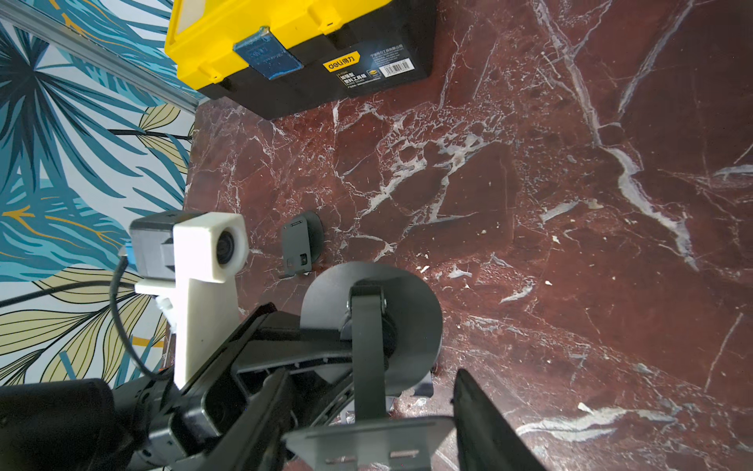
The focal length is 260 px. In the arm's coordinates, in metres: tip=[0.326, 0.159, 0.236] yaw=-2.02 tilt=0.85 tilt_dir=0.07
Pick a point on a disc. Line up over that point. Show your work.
Disc: at (411, 310)
Spot straight below the gripper: (427, 354)
Gap right in the image ≈ -0.004 m
Gap up in the image ≈ 0.022 m
Image right, in the arm's axes = (cos(yaw), sin(yaw)) = (cos(-2.02), sin(-2.02)) = (-0.434, -0.901)
Image up, in the arm's axes = (-sin(yaw), cos(yaw)) = (0.901, -0.434)
Move = gap right * image right + gap up * image up = -0.004 * (-0.434, -0.901) + 0.022 * (0.901, -0.434) = (0.022, -0.006) m
Goal = tip + move = (0.326, 0.159) + (0.022, -0.006) = (0.348, 0.153) m
Distance to move = sqrt(0.022^2 + (-0.006)^2) = 0.023 m
Lined up already (within 0.02 m)? 0.023 >= 0.02, so no
